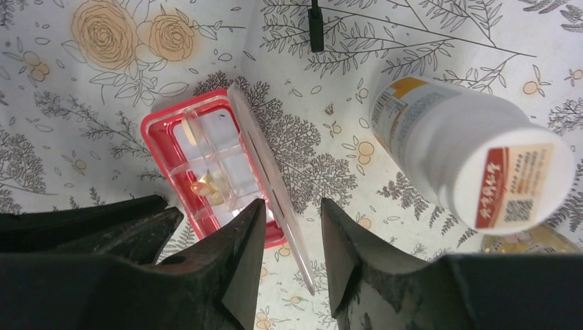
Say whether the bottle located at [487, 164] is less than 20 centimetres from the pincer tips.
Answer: yep
